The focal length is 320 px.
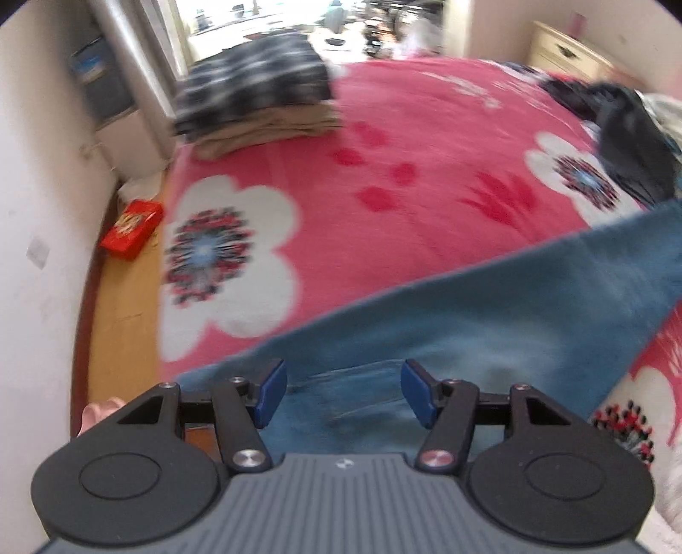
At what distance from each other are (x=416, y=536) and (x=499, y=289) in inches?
11.03

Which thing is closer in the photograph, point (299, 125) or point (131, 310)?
point (299, 125)

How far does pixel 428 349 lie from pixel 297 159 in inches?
12.53

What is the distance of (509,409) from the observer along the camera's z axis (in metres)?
0.085

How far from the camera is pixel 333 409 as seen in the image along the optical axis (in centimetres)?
23.5

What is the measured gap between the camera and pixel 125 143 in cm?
108.4

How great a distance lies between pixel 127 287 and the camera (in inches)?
37.92

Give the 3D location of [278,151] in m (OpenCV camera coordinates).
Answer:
(-0.097, -0.207, 0.436)

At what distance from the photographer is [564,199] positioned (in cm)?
36.6

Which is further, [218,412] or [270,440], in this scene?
[270,440]

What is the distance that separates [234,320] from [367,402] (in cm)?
15.8

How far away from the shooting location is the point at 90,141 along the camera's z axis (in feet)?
3.070

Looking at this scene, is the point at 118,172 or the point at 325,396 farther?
the point at 118,172

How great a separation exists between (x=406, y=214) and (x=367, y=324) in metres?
0.158

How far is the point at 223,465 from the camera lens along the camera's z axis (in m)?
0.061

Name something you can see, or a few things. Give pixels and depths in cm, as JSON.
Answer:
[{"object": "red box", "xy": [132, 230], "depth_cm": 101.6}, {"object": "pink bed blanket", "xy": [426, 128], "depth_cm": 45.2}, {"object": "faded blue denim garment", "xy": [490, 324], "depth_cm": 27.1}]

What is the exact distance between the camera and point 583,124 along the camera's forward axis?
0.484 metres

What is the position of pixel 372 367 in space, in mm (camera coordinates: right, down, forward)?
(24, 62, 252)
